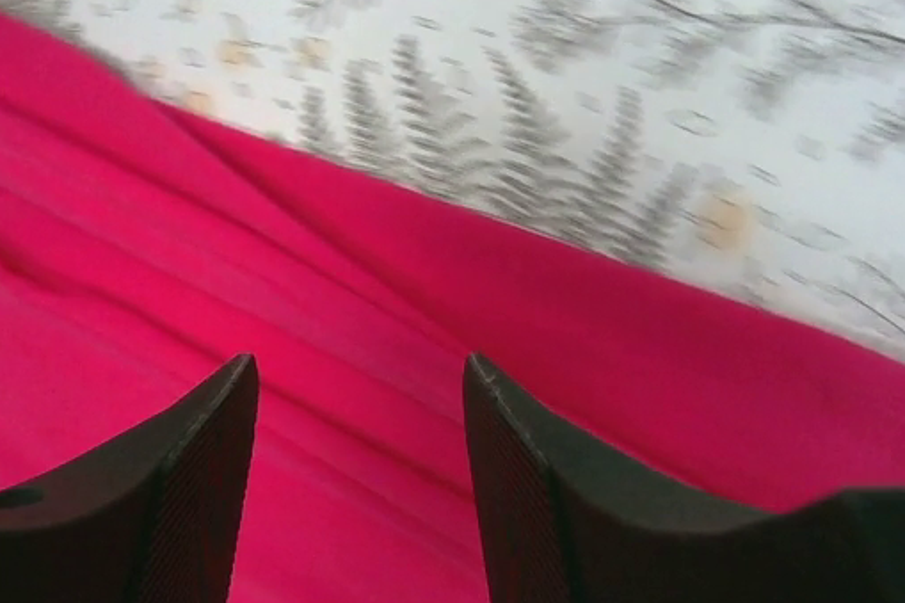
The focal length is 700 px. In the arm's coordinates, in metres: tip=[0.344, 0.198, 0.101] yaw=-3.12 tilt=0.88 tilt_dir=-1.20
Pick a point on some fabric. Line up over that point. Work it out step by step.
Fabric: at (41, 246)
Where the gripper would land: (459, 324)
Gap right in the picture ≈ -0.179 m
Gap up in the picture ≈ 0.024 m
Picture right, in the arm's axes = (cos(yaw), sin(yaw)) = (cos(-3.12), sin(-3.12)) = (-1.000, -0.022)
Picture up, in the arm's axes = (-sin(yaw), cos(yaw)) = (0.022, -1.000)
Move = gap right × picture right + gap up × picture up = -0.179 × (-1.000, -0.022) + 0.024 × (0.022, -1.000) = (0.180, -0.020) m
Target = tip + move = (0.344, 0.198) + (0.180, -0.020) = (0.524, 0.178) m
Length of the move = √(0.180² + (-0.020)²) = 0.181 m
Lined up before moving (within 0.02 m)? 0.181 ≥ 0.02, so no
